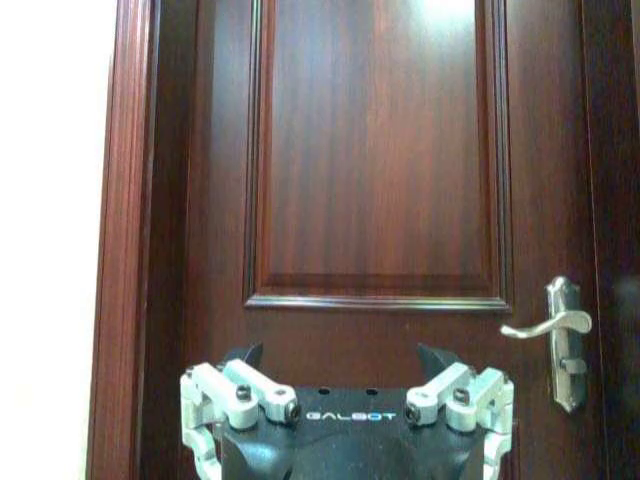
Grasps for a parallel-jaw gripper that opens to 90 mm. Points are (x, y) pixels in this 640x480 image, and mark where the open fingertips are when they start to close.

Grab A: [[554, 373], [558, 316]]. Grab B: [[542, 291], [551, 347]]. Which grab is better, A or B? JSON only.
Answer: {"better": "B", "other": "finger_hits_object"}

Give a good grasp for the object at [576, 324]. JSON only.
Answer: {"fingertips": [[535, 308], [538, 340]]}

